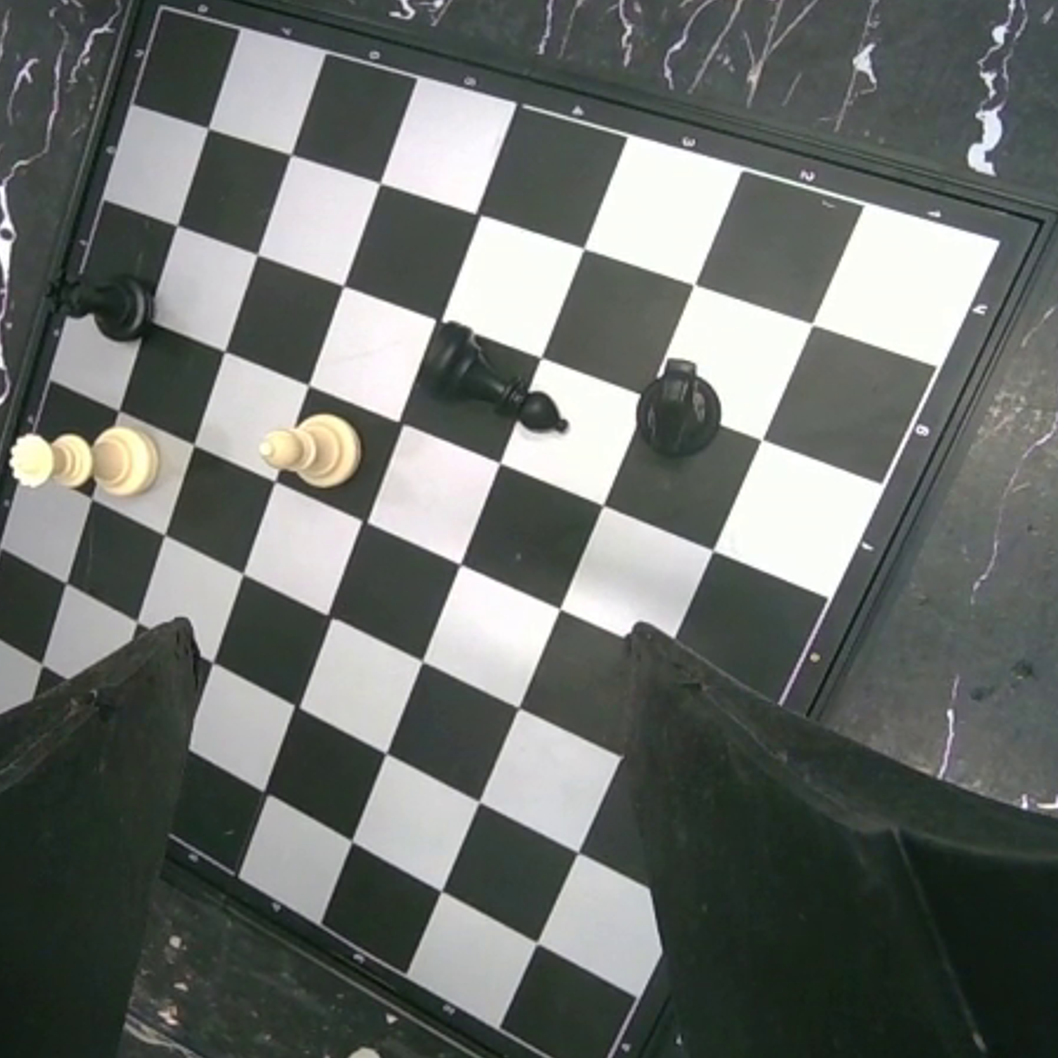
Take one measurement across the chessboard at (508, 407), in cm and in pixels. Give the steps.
True span ≈ 30.4 cm
Endpoints: (352, 963), (598, 87)
Span in the image = √((598 − 352)² + (963 − 87)²) = 910 px
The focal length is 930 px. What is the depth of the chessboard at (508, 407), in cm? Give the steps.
Depth = focal length × true span ÷ span in the image = 930 × 30.4 ÷ 910 = 31.1 cm
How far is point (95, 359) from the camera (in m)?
0.348
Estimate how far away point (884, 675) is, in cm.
28.2
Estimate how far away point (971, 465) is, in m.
0.271
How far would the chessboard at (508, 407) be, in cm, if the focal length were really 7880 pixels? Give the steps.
Depth = focal length × true span ÷ span in the image = 7880 × 30.4 ÷ 910 = 263.2 cm
